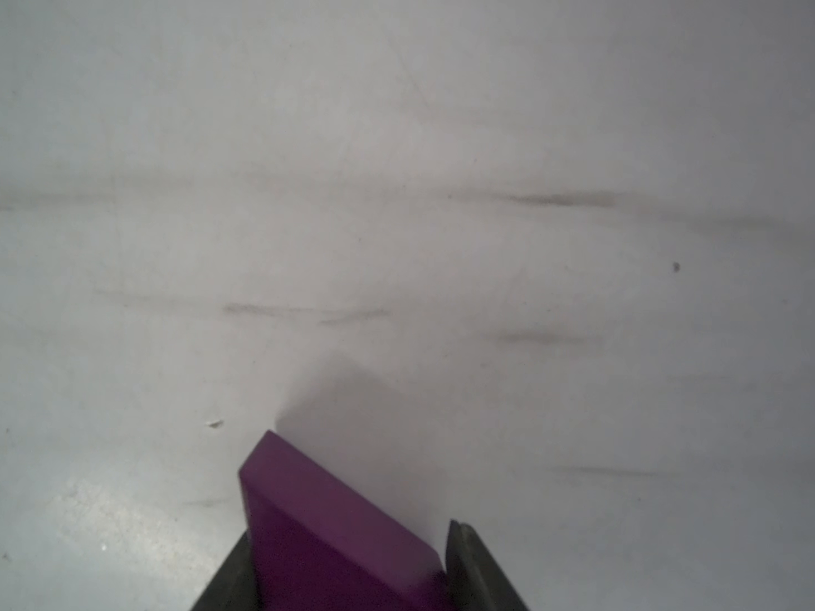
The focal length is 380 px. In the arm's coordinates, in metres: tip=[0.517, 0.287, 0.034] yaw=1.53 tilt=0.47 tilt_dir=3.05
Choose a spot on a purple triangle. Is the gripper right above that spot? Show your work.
Purple triangle: at (329, 556)
Going straight down, the gripper lands at: (366, 548)
Offset right in the picture ≈ -0.007 m
Offset up in the picture ≈ 0.009 m (measured parallel to the ground, though from here the point appears below the landing spot)
Picture right, in the arm's axes = (cos(yaw), sin(yaw)) = (cos(1.53), sin(1.53)) = (0.041, 0.999)
Picture up, in the arm's axes = (-sin(yaw), cos(yaw)) = (-0.999, 0.041)
Move = offset right × picture right + offset up × picture up = -0.007 × (0.041, 0.999) + 0.009 × (-0.999, 0.041) = (-0.009, -0.007) m
Target = tip + move = (0.517, 0.287) + (-0.009, -0.007) = (0.508, 0.280) m
Length of the move = √((-0.009)² + (-0.007)²) = 0.011 m
Lined up (within 0.02 m)? 0.011 < 0.02, so yes
